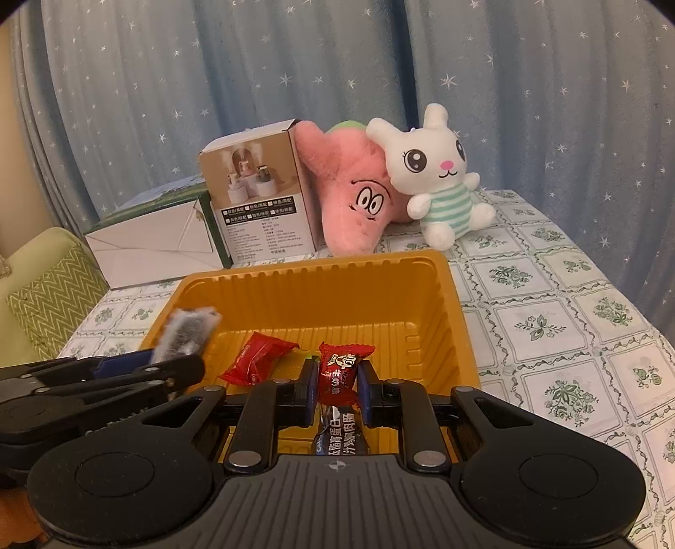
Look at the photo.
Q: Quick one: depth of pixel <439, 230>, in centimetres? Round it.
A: 37 cm
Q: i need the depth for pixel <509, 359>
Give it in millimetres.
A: 242 mm
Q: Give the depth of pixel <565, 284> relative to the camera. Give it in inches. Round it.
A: 12 in
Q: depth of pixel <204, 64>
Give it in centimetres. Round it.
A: 57 cm
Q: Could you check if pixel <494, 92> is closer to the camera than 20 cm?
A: no
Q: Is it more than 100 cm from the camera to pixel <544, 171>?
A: no
